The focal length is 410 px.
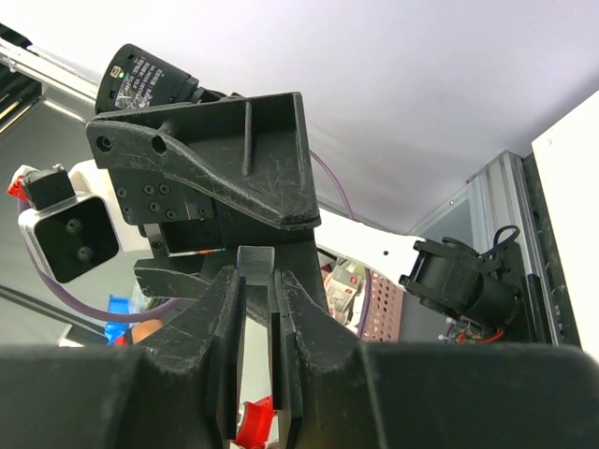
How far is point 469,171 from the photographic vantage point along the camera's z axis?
0.76m

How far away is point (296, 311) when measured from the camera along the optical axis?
0.10 m

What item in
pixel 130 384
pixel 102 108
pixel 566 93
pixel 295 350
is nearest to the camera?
pixel 130 384

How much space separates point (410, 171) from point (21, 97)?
12.361 feet

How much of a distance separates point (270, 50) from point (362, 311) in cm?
47.2

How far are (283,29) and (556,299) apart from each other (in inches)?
20.80

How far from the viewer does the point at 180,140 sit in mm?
181

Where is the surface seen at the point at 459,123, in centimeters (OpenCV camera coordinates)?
(26.2, -16.8, 69.4)

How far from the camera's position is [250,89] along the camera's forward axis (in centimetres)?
72.7

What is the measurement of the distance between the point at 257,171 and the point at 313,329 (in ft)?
0.27

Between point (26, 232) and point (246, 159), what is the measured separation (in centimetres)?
13.3

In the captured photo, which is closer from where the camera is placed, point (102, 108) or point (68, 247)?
point (68, 247)

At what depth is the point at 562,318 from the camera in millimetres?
480

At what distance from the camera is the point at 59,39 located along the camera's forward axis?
72.8cm

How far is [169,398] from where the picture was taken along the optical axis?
45 millimetres

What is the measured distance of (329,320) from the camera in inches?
3.70

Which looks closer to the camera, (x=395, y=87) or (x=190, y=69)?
(x=395, y=87)

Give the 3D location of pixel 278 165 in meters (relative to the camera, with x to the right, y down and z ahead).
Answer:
(-0.008, -0.023, 0.156)

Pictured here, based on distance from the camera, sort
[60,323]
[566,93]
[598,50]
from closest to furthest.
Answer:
1. [598,50]
2. [566,93]
3. [60,323]

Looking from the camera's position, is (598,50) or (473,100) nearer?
(598,50)

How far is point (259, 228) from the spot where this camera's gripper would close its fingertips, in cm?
7.0

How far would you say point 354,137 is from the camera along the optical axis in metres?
0.76

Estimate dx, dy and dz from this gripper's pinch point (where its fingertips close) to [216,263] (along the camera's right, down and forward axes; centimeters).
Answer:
(-2.7, 0.2, 6.0)

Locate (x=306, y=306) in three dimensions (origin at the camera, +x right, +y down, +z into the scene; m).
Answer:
(0.002, 0.021, 0.103)

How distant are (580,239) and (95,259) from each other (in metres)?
0.53

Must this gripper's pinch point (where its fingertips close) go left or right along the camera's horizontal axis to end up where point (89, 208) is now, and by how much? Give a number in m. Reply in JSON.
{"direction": "left", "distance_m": 0.103}

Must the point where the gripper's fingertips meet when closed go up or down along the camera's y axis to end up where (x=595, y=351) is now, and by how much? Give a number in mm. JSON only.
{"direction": "down", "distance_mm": 109}
